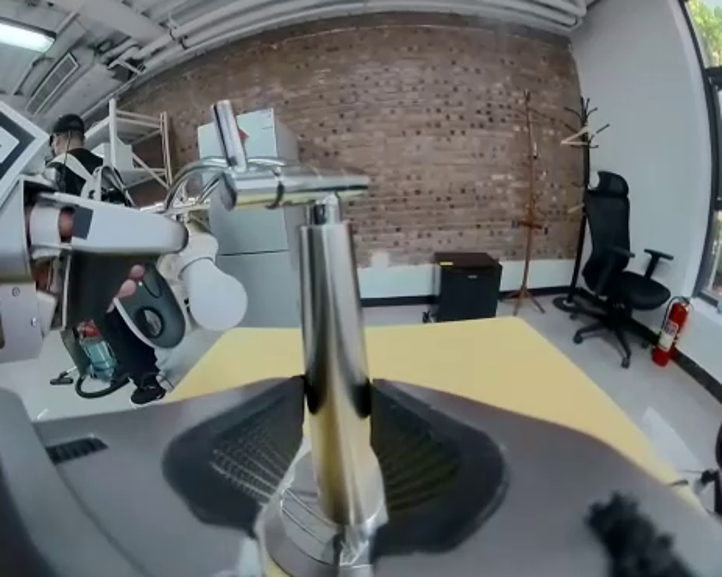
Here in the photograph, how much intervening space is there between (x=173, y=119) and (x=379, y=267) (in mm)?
2426

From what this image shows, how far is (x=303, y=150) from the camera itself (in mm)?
1633

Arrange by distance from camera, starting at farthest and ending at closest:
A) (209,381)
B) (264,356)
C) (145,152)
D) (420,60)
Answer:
(145,152) → (420,60) → (264,356) → (209,381)

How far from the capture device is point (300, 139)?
5.240 ft

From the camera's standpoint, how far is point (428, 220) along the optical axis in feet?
6.04

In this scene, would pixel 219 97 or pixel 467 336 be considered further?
pixel 219 97

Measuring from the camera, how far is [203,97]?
141.2 cm

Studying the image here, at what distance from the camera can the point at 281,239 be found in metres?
1.31

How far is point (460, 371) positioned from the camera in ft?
1.12

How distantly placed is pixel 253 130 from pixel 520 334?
4.873ft

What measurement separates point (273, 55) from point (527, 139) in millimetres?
2256

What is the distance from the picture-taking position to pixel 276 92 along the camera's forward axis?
56.54 inches

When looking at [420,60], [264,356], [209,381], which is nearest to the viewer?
[209,381]

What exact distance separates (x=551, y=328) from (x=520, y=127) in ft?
5.40

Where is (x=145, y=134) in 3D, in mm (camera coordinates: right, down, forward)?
(-2075, -1449, 1439)

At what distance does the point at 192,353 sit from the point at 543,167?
10.677ft

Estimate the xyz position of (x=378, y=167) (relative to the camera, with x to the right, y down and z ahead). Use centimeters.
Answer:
(14.5, -94.1, 168.3)

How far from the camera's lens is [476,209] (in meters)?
1.79

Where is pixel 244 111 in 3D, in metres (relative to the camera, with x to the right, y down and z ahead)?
(-0.966, -1.470, 1.489)

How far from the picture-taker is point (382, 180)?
5.645ft

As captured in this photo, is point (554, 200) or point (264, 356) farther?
point (554, 200)

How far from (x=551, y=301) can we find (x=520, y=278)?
0.40m

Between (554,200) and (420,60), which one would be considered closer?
(420,60)
